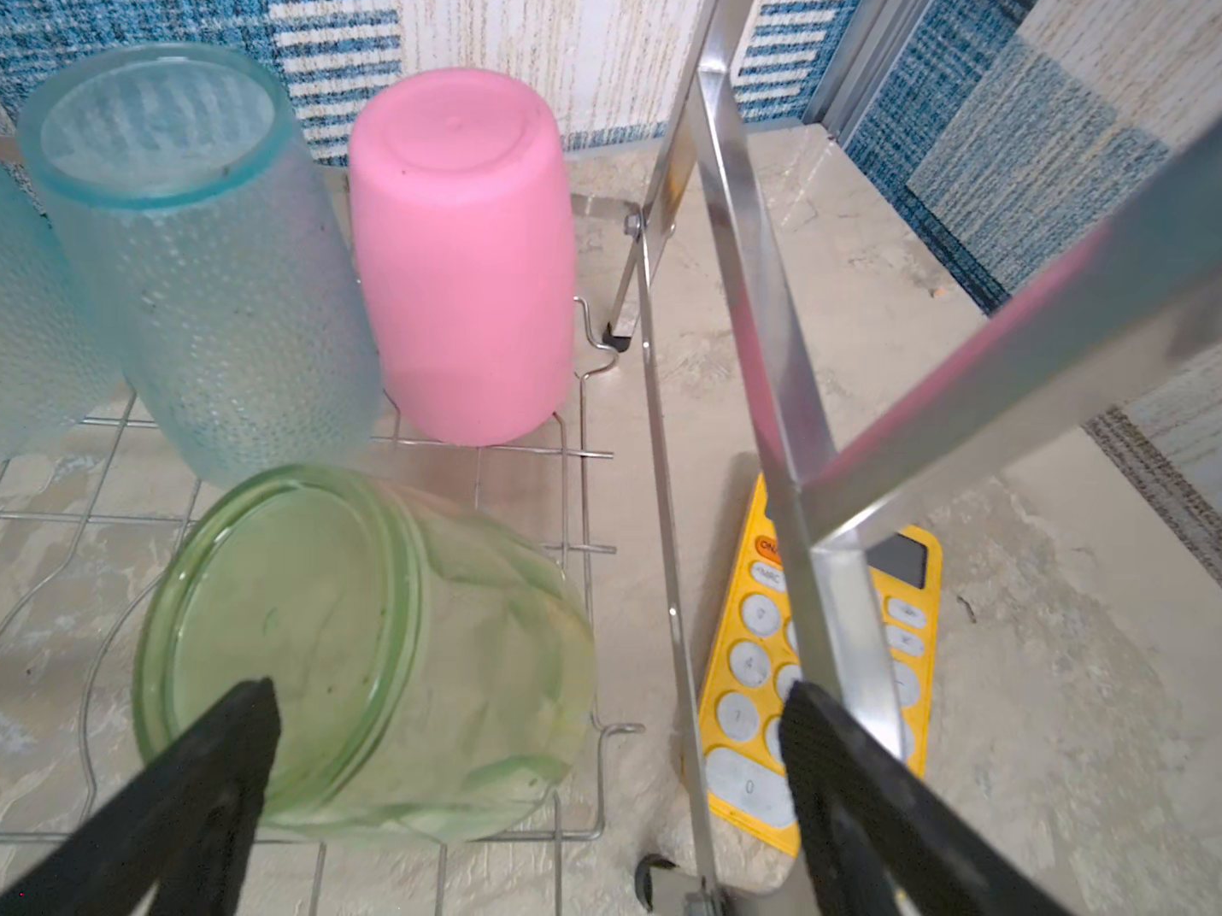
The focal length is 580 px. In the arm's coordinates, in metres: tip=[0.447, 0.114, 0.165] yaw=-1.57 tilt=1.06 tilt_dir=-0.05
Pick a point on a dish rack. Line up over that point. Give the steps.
Dish rack: at (1213, 248)
Where the gripper would land: (491, 777)
Gap right in the picture: about 0.060 m
Gap up in the picture: about 0.030 m
Picture right, in the arm's axes = (cos(yaw), sin(yaw)) = (cos(-1.57), sin(-1.57)) = (0.001, -1.000)
Picture up, in the arm's axes = (-sin(yaw), cos(yaw)) = (1.000, 0.001)
Move = gap right * picture right + gap up * picture up = 0.060 * (0.001, -1.000) + 0.030 * (1.000, 0.001) = (0.030, -0.060) m
Goal = tip + move = (0.447, 0.114) + (0.030, -0.060) = (0.477, 0.054) m
Length of the move = sqrt(0.030^2 + (-0.060)^2) = 0.067 m
Lined up before the move (within 0.02 m)? 0.067 >= 0.02, so no
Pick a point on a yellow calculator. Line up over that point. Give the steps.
Yellow calculator: at (752, 675)
Where the gripper would land: (491, 777)
Gap right in the picture: about 0.104 m
Gap up in the picture: about 0.032 m
Picture right, in the arm's axes = (cos(yaw), sin(yaw)) = (cos(-1.57), sin(-1.57)) = (0.001, -1.000)
Picture up, in the arm's axes = (-sin(yaw), cos(yaw)) = (1.000, 0.001)
Move = gap right * picture right + gap up * picture up = 0.104 * (0.001, -1.000) + 0.032 * (1.000, 0.001) = (0.032, -0.104) m
Goal = tip + move = (0.447, 0.114) + (0.032, -0.104) = (0.479, 0.010) m
Length of the move = sqrt(0.032^2 + (-0.104)^2) = 0.109 m
Lined up before the move (within 0.02 m)? 0.109 >= 0.02, so no
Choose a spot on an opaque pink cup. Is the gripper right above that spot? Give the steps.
Opaque pink cup: at (461, 205)
Where the gripper would land: (491, 777)
Gap right in the picture: about -0.016 m
Gap up in the picture: about 0.109 m
Picture right, in the arm's axes = (cos(yaw), sin(yaw)) = (cos(-1.57), sin(-1.57)) = (0.001, -1.000)
Picture up, in the arm's axes = (-sin(yaw), cos(yaw)) = (1.000, 0.001)
Move = gap right * picture right + gap up * picture up = -0.016 * (0.001, -1.000) + 0.109 * (1.000, 0.001) = (0.109, 0.016) m
Goal = tip + move = (0.447, 0.114) + (0.109, 0.016) = (0.556, 0.130) m
Length of the move = sqrt(0.109^2 + 0.016^2) = 0.110 m
Lined up (within 0.02 m)? 0.110 >= 0.02, so no
